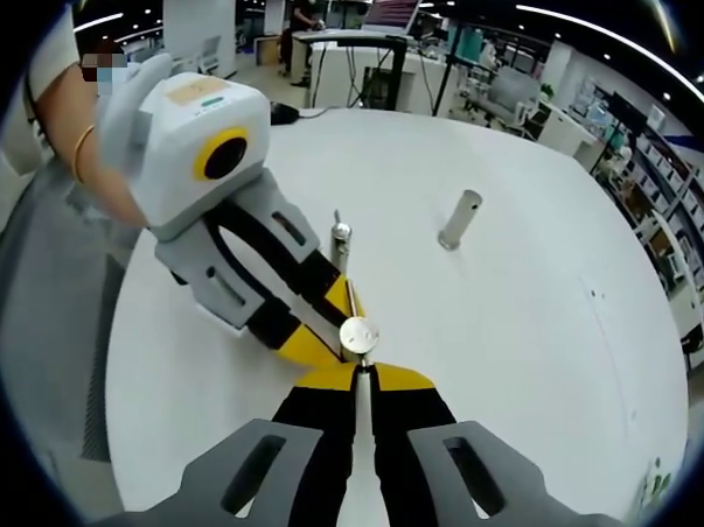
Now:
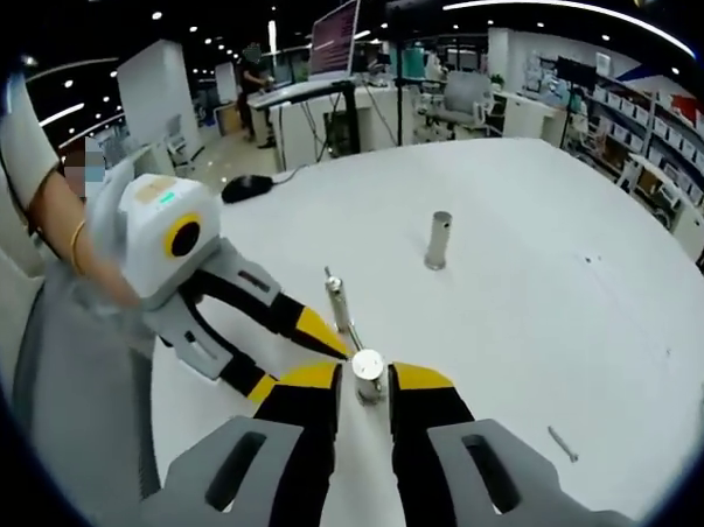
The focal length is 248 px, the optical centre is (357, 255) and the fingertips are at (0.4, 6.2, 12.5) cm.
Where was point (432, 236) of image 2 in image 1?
[454, 214]
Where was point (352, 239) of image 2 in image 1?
[370, 191]
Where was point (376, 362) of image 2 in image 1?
[367, 335]
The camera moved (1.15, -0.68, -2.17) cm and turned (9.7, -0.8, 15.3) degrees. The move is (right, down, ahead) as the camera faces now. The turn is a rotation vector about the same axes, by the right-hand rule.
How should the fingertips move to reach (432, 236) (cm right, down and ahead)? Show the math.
Match in image 1: (454, 214)
Lens distortion: too large to triangulate
Depth ≈ 24.7 cm
Right of the camera ≈ 7.7 cm
Down from the camera ≈ -2.0 cm
Offset = (right, down, depth) - fingertips = (7.7, -2.0, 24.7) - (0.4, 6.2, 12.5) = (7.3, -8.2, 12.2) cm
Would closing now pinch that exact spot? no
